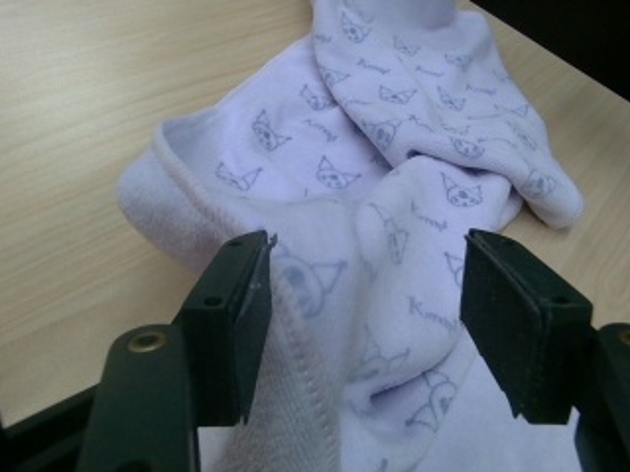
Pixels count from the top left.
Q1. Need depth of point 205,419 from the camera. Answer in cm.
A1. 7.2 cm or so.

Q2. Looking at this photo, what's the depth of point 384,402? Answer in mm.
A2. Looks like 186 mm.

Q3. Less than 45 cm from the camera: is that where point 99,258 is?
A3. Yes.

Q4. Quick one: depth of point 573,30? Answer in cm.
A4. Depth: 47.9 cm.

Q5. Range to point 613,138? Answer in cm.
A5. Estimated at 39.3 cm.

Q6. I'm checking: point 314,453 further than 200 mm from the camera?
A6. No.

